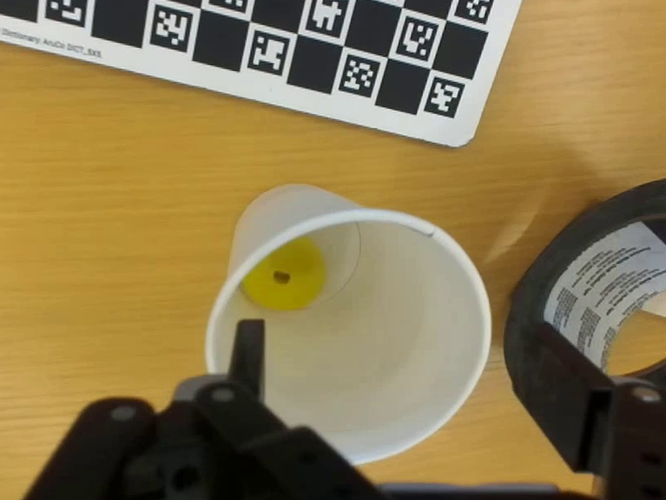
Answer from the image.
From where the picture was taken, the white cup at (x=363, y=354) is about 24.9 cm away.
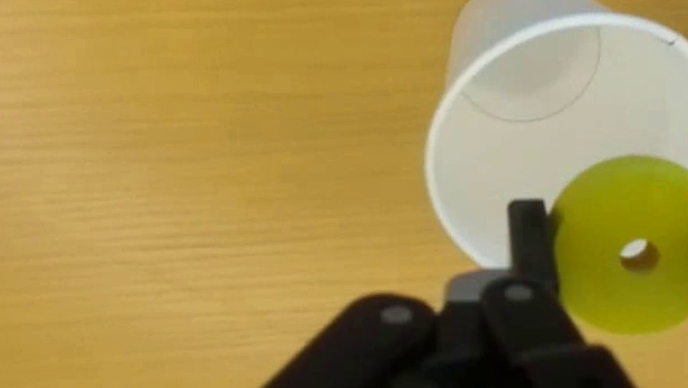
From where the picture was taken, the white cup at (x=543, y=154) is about 31.4 cm away.
